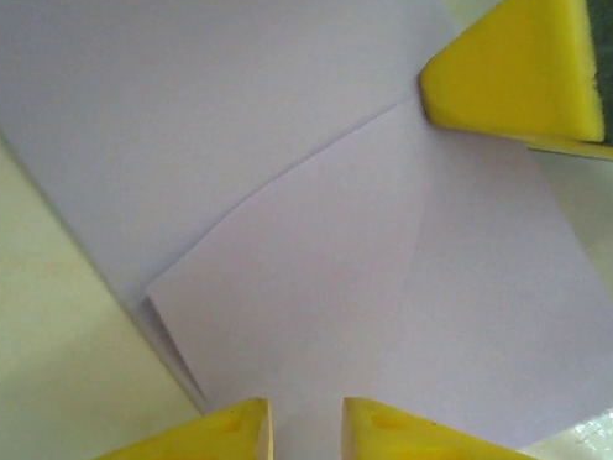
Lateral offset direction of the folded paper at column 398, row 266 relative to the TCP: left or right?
right
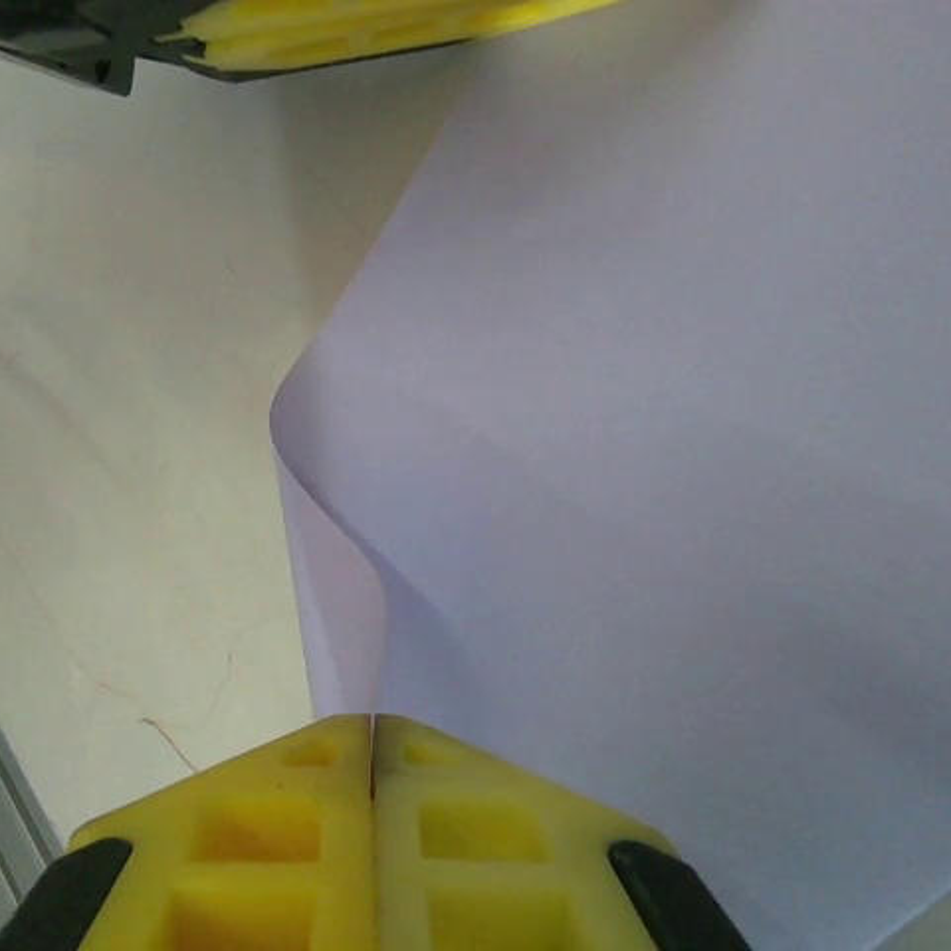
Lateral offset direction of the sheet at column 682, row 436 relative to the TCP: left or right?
right
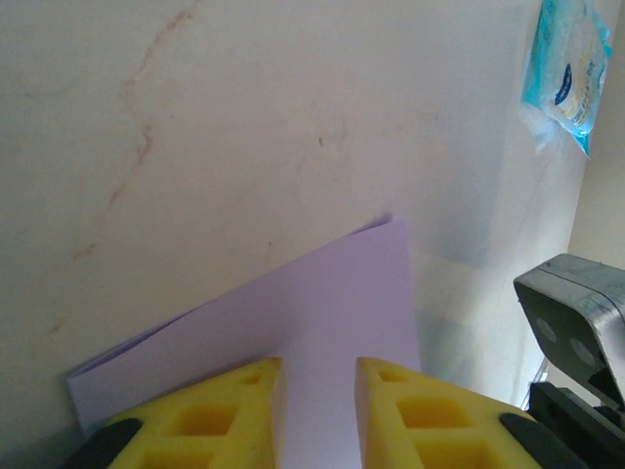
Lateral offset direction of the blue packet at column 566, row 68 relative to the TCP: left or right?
right
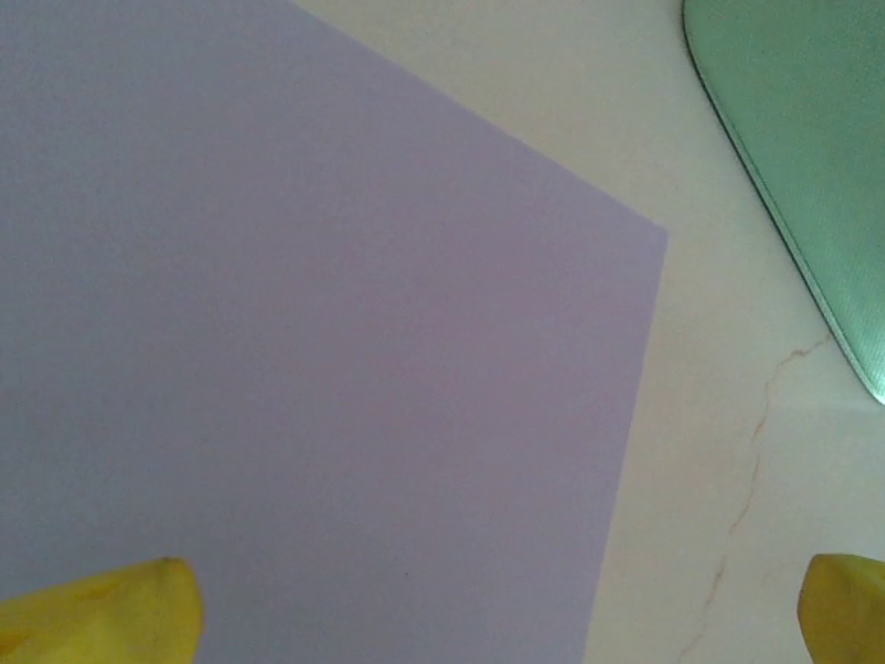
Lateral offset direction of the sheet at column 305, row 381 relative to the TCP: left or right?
left
